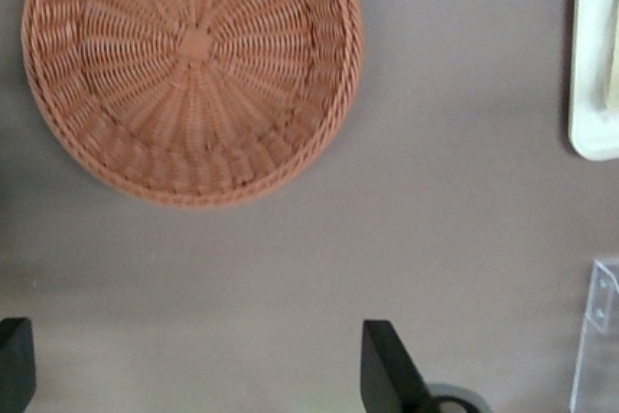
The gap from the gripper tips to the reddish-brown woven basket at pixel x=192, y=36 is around 38.5 centimeters.
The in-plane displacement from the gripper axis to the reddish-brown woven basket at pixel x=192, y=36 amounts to 3.2 centimeters left and 9.5 centimeters up.
